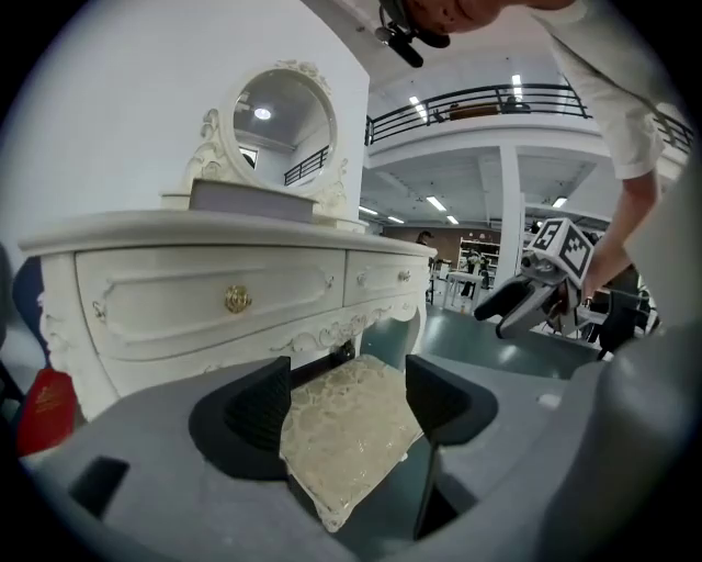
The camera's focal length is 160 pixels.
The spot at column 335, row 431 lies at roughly 228 mm from the camera.
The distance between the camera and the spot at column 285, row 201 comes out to 200 mm.
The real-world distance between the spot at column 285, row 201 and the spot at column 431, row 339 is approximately 1648 mm.
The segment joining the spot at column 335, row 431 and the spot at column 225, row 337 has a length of 242 mm.
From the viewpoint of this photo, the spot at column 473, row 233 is 4875 mm away.
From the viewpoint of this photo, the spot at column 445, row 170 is 2731 mm away.
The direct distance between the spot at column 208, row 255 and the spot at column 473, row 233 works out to 6646 mm.
